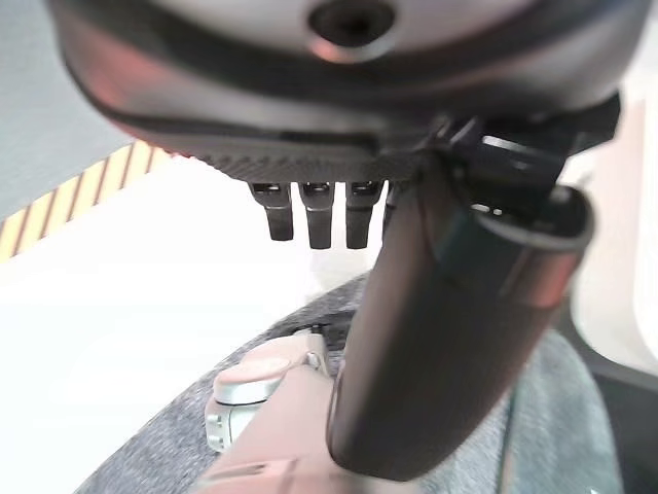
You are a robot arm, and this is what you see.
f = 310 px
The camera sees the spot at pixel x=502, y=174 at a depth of 5.2 cm.
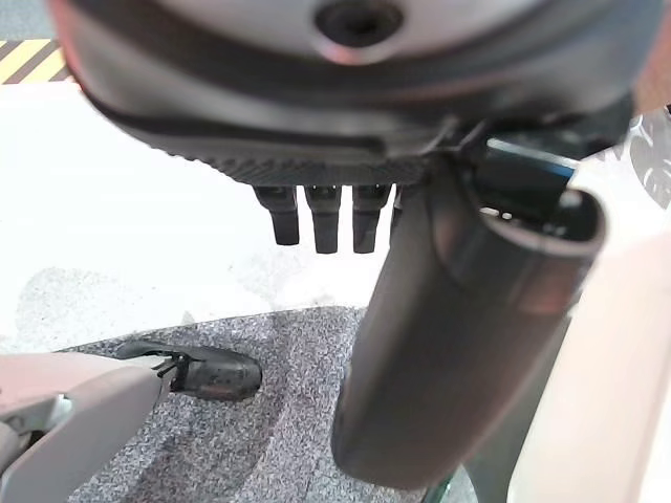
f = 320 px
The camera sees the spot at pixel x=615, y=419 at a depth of 15.4 cm.
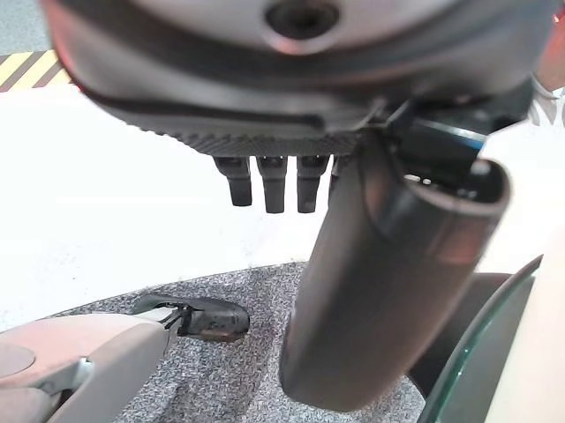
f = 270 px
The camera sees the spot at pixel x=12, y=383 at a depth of 13.5 cm.
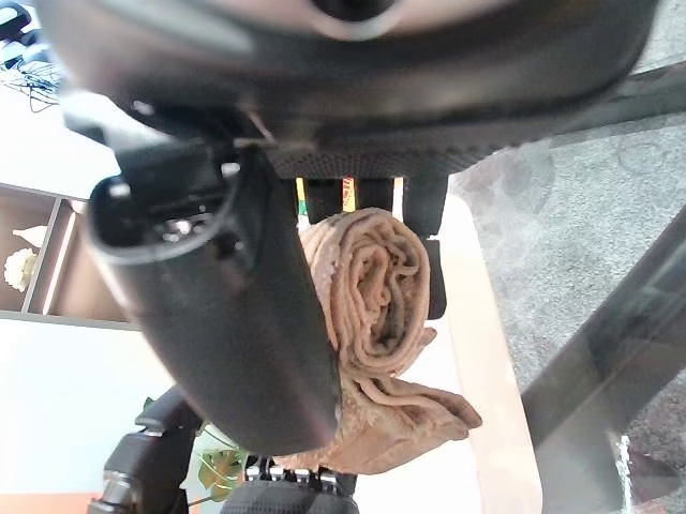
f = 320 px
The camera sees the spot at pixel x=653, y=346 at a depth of 20.5 cm.
